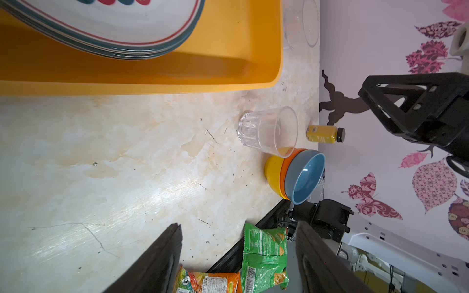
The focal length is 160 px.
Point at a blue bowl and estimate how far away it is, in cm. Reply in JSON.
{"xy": [310, 173], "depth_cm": 38.2}
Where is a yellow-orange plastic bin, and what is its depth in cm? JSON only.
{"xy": [230, 56], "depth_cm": 29.1}
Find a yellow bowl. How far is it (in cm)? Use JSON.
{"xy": [272, 167], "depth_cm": 35.9}
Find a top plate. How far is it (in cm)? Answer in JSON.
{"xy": [124, 22], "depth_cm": 15.5}
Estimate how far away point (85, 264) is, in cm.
17.5
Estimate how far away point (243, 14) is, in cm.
30.2
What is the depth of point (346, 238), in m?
0.38
